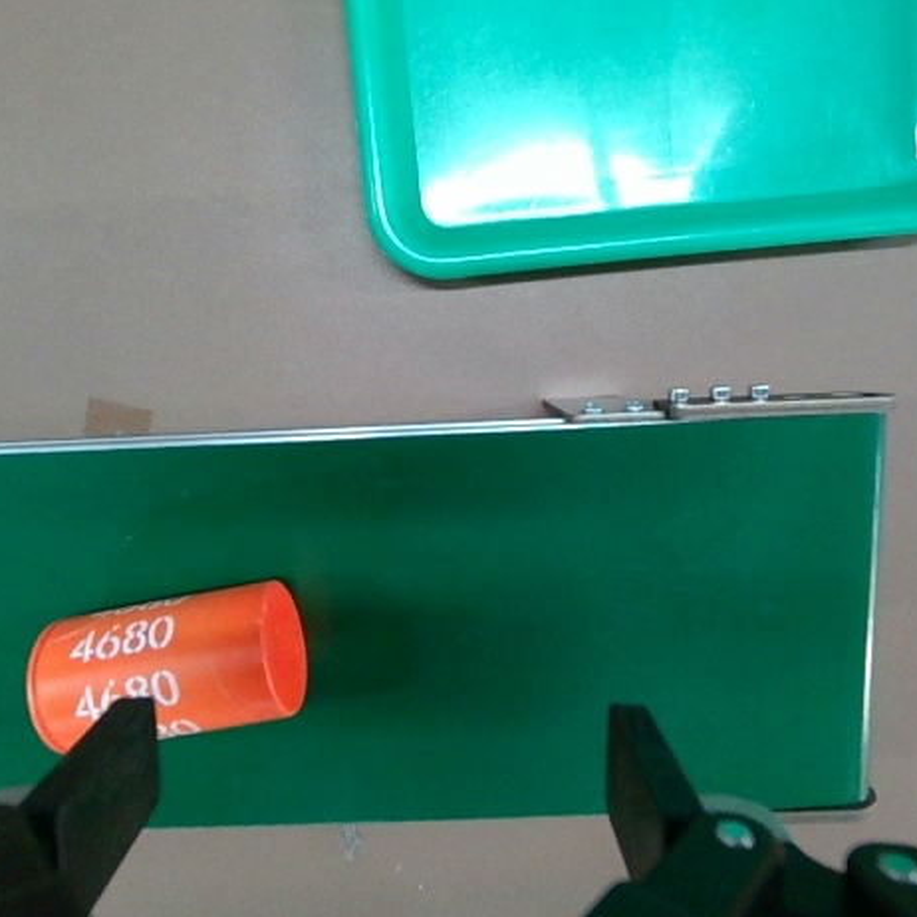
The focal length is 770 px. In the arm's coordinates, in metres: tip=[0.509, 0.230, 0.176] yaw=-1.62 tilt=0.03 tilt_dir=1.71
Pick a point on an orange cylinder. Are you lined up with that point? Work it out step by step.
Orange cylinder: pixel (217, 657)
Going straight down, the gripper lands at: (416, 572)
Error right in the picture ≈ -0.063 m
Error up in the picture ≈ -0.018 m
Picture right, in the arm's axes = (cos(yaw), sin(yaw)) = (cos(-1.62), sin(-1.62)) = (-0.049, -0.999)
Picture up, in the arm's axes = (-sin(yaw), cos(yaw)) = (0.999, -0.049)
Move = error right × picture right + error up × picture up = -0.063 × (-0.049, -0.999) + (-0.018) × (0.999, -0.049) = (-0.015, 0.064) m
Goal = tip + move = (0.509, 0.230) + (-0.015, 0.064) = (0.494, 0.294) m
Length of the move = √((-0.015)² + 0.064²) = 0.066 m
Lined up (within 0.02 m)? 0.066 ≥ 0.02, so no
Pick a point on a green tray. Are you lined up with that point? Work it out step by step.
Green tray: pixel (560, 114)
Going straight down, the gripper lands at: (416, 572)
Error right in the picture ≈ 0.058 m
Error up in the picture ≈ 0.175 m
Picture right, in the arm's axes = (cos(yaw), sin(yaw)) = (cos(-1.62), sin(-1.62)) = (-0.049, -0.999)
Picture up, in the arm's axes = (-sin(yaw), cos(yaw)) = (0.999, -0.049)
Move = error right × picture right + error up × picture up = 0.058 × (-0.049, -0.999) + 0.175 × (0.999, -0.049) = (0.172, -0.067) m
Goal = tip + move = (0.509, 0.230) + (0.172, -0.067) = (0.681, 0.163) m
Length of the move = √(0.172² + (-0.067)²) = 0.185 m
Lined up (within 0.02 m)? 0.185 ≥ 0.02, so no
